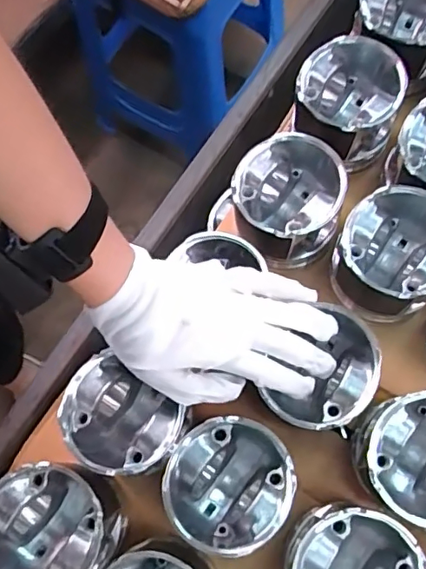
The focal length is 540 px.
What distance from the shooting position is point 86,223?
0.344 meters

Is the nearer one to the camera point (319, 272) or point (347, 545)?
point (347, 545)

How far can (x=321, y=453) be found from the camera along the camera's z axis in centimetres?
45.6

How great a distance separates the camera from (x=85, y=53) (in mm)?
1153

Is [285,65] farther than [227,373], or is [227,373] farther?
[285,65]

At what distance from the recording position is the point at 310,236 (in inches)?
17.60

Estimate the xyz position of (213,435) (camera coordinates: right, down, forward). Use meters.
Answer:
(0.001, 0.114, 0.398)

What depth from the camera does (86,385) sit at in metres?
0.415

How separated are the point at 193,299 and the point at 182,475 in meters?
0.131

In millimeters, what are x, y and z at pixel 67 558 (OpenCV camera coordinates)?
(-102, 192, 370)

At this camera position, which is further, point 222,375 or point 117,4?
point 117,4

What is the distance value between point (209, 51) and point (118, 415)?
770 mm

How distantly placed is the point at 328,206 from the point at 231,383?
0.165 m

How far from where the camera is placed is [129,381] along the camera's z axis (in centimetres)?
43.3

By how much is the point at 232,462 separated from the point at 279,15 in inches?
37.42

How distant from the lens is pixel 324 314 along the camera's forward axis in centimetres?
40.7

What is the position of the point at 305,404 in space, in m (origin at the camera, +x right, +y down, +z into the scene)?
(0.077, 0.099, 0.439)

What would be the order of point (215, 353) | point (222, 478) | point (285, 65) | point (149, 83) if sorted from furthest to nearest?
point (149, 83) > point (285, 65) > point (222, 478) > point (215, 353)

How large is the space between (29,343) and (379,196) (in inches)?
36.47

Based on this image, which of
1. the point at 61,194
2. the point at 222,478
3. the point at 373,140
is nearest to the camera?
the point at 61,194

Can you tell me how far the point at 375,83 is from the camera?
0.514 metres

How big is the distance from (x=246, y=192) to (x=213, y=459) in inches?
8.78

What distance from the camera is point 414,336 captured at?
48.0 centimetres
